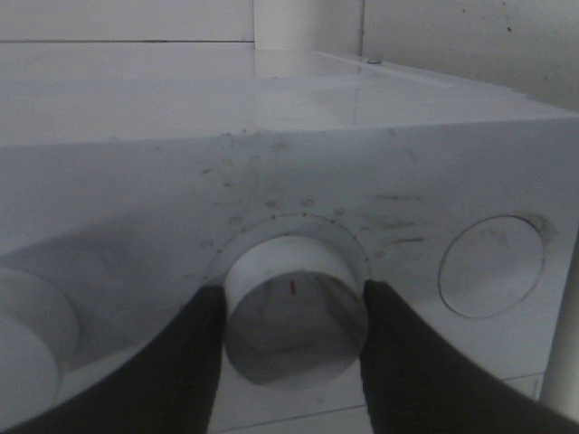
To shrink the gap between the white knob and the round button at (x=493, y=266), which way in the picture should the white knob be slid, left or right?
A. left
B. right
B.
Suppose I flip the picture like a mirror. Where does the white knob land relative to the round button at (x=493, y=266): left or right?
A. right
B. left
A.
